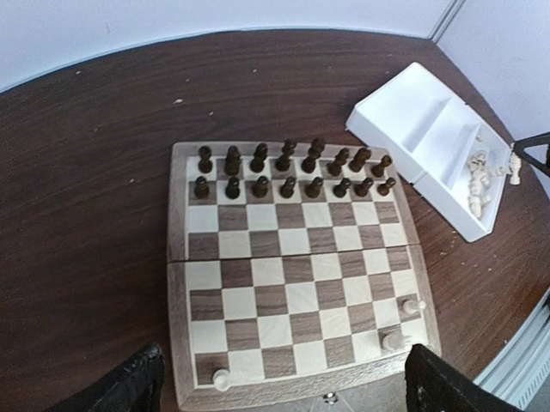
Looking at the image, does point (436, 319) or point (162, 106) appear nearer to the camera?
point (436, 319)

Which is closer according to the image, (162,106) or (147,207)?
(147,207)

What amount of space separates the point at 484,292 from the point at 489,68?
65.2 centimetres

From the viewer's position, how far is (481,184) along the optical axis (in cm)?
43.5

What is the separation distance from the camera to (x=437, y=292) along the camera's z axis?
336 mm

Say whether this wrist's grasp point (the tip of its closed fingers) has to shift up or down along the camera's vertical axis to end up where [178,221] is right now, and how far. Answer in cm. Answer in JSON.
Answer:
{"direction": "up", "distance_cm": 4.7}

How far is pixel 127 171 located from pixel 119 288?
143 millimetres

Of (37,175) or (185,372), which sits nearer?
(185,372)

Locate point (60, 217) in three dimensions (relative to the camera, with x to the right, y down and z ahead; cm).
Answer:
(-26.4, 0.3, 27.5)

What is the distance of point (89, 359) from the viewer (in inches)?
8.78

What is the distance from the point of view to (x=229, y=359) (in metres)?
0.237

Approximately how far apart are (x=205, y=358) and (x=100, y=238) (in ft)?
0.571

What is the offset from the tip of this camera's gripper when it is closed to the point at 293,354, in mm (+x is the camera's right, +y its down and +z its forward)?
(9, 79, 157)

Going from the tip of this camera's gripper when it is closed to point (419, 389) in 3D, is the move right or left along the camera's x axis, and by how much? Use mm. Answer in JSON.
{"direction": "right", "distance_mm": 46}

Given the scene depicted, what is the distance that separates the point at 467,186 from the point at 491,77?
0.471 meters

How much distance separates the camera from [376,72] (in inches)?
20.15

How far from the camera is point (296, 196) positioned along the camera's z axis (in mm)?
321

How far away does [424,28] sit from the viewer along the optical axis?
2.211 feet

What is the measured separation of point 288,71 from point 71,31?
400mm

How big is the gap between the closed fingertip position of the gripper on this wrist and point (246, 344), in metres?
0.170

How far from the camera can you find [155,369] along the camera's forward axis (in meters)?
0.086

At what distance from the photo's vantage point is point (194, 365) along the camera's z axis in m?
0.227

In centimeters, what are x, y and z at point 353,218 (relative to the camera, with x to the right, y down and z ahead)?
(8.1, 0.4, 32.4)

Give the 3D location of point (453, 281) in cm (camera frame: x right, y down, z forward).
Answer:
(23.7, 9.2, 34.8)

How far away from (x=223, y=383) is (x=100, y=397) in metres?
0.199
